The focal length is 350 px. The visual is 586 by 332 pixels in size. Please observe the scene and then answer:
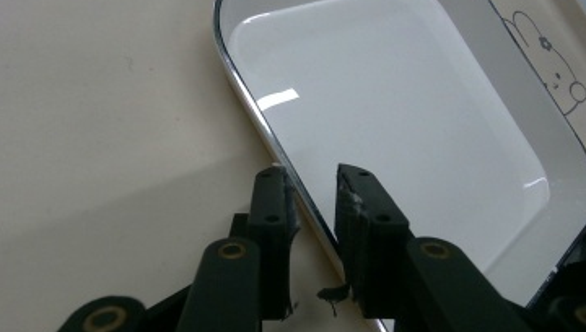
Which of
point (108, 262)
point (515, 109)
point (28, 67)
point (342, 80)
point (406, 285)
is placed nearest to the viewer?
point (406, 285)

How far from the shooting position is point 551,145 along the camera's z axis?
23.9cm

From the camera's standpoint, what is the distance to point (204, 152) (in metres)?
0.147

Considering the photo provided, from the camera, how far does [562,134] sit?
236 mm

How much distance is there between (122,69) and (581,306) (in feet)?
0.583

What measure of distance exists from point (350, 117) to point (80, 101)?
0.434 ft

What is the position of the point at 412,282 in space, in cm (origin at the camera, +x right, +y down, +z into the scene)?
(2.3, 2.2, 6.7)

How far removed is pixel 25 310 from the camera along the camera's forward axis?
115 millimetres

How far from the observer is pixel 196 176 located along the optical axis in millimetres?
141

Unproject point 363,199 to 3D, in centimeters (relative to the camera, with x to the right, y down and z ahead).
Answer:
(1.7, 0.8, 8.8)

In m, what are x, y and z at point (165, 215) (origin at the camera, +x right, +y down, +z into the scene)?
(-0.048, 0.019, 0.132)

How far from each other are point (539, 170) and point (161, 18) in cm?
25.0

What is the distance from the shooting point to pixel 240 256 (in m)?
0.068

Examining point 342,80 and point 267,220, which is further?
point 342,80

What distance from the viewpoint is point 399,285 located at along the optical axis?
7.7 cm

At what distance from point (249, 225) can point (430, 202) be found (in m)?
0.144

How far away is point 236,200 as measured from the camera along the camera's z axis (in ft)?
0.450

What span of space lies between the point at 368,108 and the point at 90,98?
0.464ft

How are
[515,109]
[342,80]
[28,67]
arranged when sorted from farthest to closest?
1. [515,109]
2. [342,80]
3. [28,67]

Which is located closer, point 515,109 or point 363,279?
point 363,279

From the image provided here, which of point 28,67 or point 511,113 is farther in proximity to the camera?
point 511,113

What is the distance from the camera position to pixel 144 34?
0.564ft

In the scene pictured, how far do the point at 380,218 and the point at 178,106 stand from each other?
0.110m
